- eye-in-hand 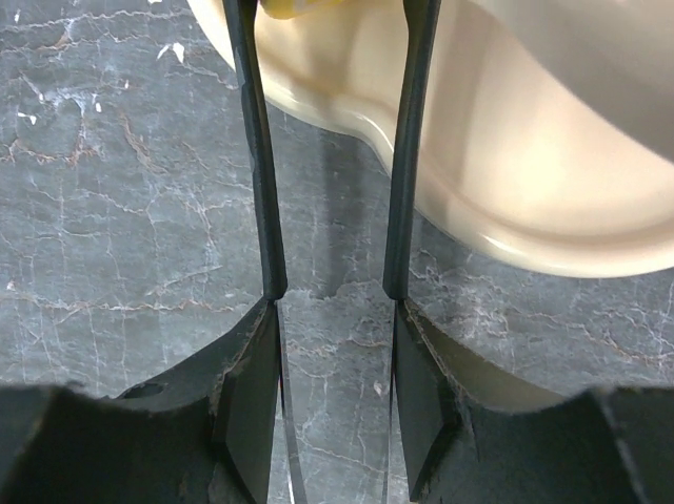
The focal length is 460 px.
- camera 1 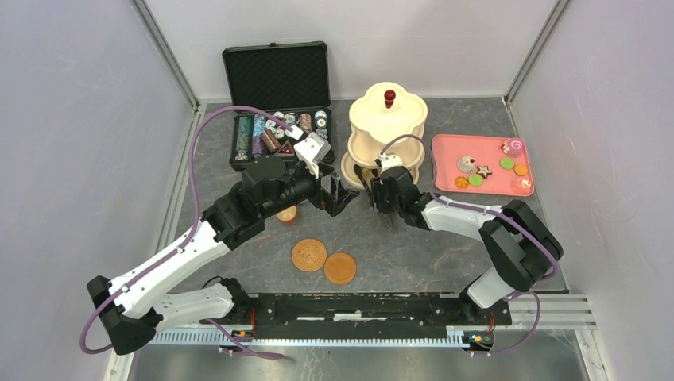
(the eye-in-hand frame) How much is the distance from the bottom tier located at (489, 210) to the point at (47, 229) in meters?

0.19 m

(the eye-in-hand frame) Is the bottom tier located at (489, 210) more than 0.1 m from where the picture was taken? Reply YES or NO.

YES

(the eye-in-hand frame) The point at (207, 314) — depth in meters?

0.19 m

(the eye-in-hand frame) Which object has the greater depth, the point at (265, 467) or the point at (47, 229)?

The point at (47, 229)

